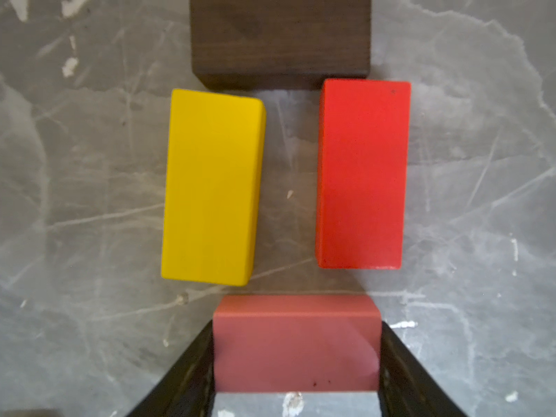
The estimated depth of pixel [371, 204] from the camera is 7.8 cm.
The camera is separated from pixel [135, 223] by 9.8 cm.
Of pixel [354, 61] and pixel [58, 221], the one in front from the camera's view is pixel [354, 61].
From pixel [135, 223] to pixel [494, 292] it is 15.1 cm.
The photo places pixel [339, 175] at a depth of 7.8 cm.
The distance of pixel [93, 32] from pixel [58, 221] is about 7.0 cm.
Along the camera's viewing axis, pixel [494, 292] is 9.3 cm out.
